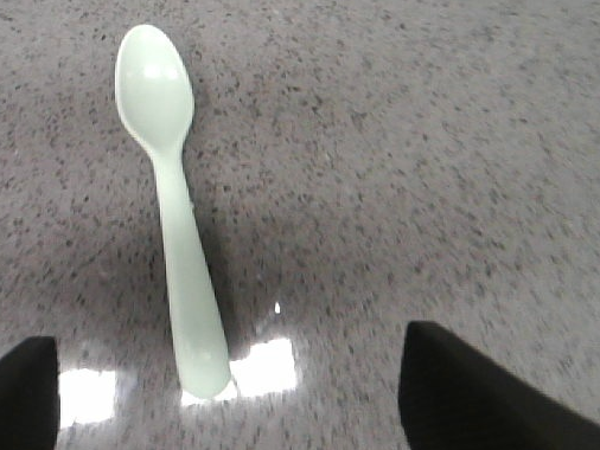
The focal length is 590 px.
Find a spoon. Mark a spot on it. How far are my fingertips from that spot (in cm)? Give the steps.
Where the fingertips would meet: at (229, 366), depth ≈ 12.0 cm
Spoon: at (152, 84), depth ≈ 24.8 cm
Forward = object depth − fingertip depth = 24.8 − 12.0 = 12.8 cm
Right of the fingertips ≈ -3.2 cm
Down from the fingertips ≈ -8.7 cm
Straight-line distance = √(forward² + right² + down²) = √(12.8² + (-3.2)² + (-8.7)²) = 15.8 cm
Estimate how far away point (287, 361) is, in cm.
25.3
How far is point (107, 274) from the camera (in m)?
0.248
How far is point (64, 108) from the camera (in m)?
0.253
